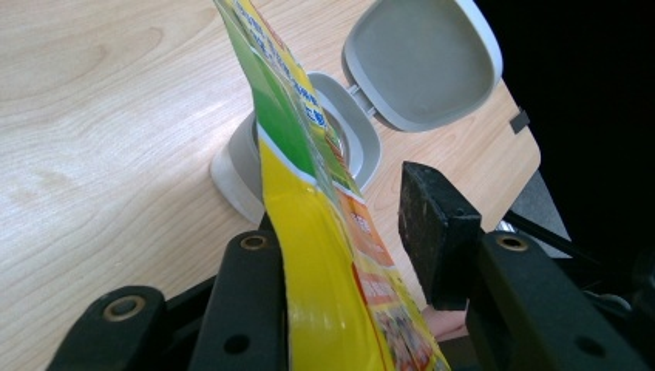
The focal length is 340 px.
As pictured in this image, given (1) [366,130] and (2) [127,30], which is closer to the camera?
(1) [366,130]

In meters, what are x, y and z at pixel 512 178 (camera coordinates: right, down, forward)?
(0.246, -0.009, 0.444)

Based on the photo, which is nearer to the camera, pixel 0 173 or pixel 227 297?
pixel 227 297

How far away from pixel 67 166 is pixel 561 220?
6.070 feet

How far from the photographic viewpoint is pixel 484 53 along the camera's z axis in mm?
151

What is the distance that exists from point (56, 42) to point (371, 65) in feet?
0.684

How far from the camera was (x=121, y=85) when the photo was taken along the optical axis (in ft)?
0.772

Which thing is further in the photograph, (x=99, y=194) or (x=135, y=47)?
(x=135, y=47)

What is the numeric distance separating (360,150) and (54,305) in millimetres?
208

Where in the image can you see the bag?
(309, 232)

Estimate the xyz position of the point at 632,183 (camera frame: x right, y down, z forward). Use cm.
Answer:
(95.6, -0.8, 104.2)

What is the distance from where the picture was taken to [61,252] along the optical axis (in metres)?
0.204

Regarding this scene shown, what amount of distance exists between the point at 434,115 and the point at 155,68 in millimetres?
203

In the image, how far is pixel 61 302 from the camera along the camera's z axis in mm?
200

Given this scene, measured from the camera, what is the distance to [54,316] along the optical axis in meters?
0.198

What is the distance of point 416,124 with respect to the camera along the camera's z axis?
0.205 m

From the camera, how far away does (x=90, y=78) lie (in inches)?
8.93

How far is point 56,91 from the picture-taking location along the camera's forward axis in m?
0.216
